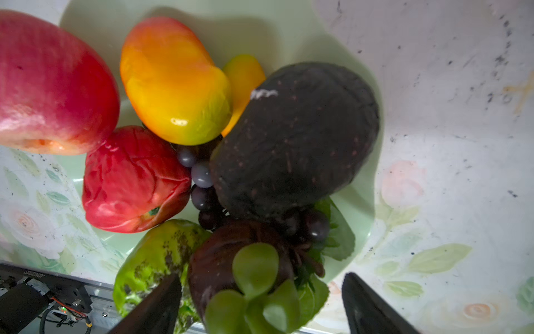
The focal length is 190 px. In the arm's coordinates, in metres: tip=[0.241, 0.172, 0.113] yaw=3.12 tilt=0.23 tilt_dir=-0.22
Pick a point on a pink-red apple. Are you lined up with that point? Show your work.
Pink-red apple: pixel (60, 103)
Where the gripper would land: (282, 187)
Error right in the image ≈ -0.096 m
Error up in the image ≈ 0.079 m
Image right, in the arm's axes = (cos(yaw), sin(yaw)) = (cos(3.12), sin(3.12)) = (-1.000, 0.022)
Image up, in the arm's axes = (-sin(yaw), cos(yaw)) = (-0.022, -1.000)
Move = error right × image right + error up × image up = -0.096 × (-1.000, 0.022) + 0.079 × (-0.022, -1.000) = (0.094, -0.081) m
Target = tip + move = (0.241, 0.172) + (0.094, -0.081) = (0.335, 0.091) m
Length of the move = √(0.094² + (-0.081)²) = 0.124 m
Lined up (within 0.02 m)? 0.124 ≥ 0.02, so no
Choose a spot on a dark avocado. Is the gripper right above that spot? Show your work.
Dark avocado: pixel (295, 149)
Where the gripper would land: (282, 187)
Error right in the image ≈ 0.014 m
Error up in the image ≈ 0.066 m
Image right, in the arm's axes = (cos(yaw), sin(yaw)) = (cos(3.12), sin(3.12)) = (-1.000, 0.022)
Image up, in the arm's axes = (-sin(yaw), cos(yaw)) = (-0.022, -1.000)
Move = error right × image right + error up × image up = 0.014 × (-1.000, 0.022) + 0.066 × (-0.022, -1.000) = (-0.015, -0.066) m
Target = tip + move = (0.241, 0.172) + (-0.015, -0.066) = (0.226, 0.106) m
Length of the move = √((-0.015)² + (-0.066)²) = 0.068 m
Lined up (within 0.02 m)? 0.068 ≥ 0.02, so no
